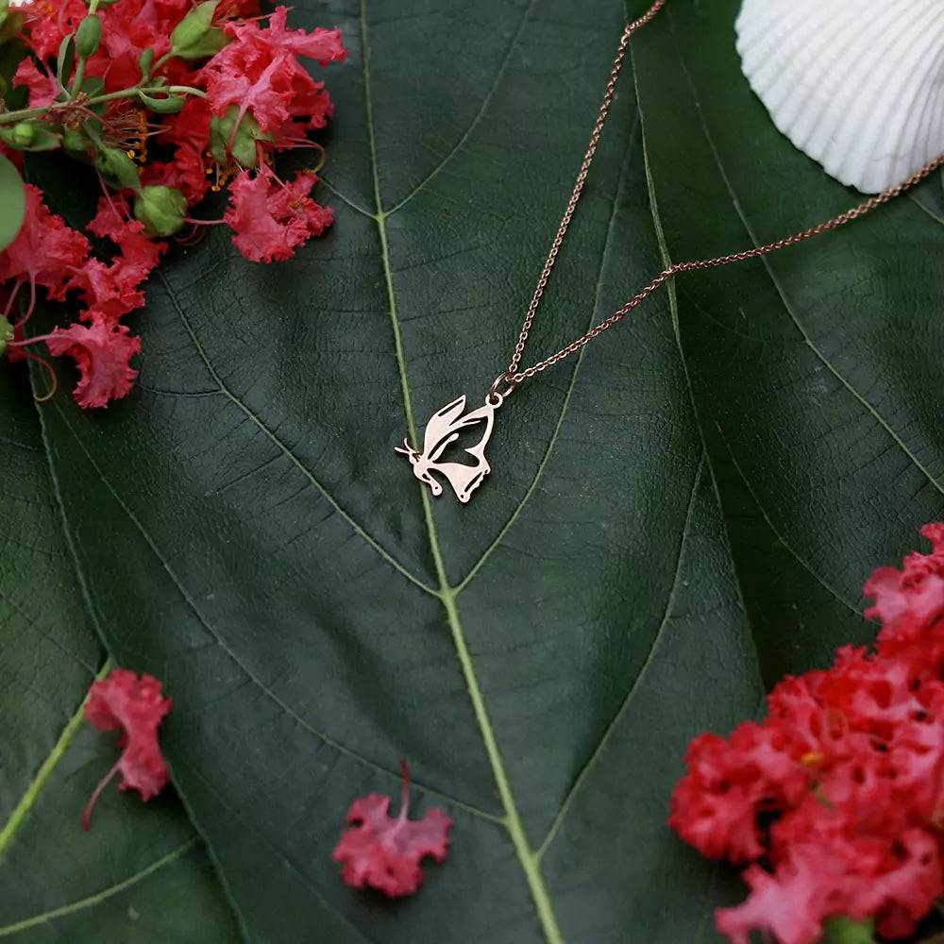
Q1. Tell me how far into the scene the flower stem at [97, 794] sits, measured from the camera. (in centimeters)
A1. 27.6 centimeters

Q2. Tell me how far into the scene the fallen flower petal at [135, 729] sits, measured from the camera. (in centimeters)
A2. 27.0 centimeters

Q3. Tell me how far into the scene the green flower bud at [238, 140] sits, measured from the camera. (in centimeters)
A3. 31.3 centimeters

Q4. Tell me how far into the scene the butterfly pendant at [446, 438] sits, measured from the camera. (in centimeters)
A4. 30.6 centimeters

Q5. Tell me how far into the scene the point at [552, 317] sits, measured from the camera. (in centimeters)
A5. 32.4 centimeters

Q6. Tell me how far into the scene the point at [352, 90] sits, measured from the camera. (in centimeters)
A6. 33.6 centimeters

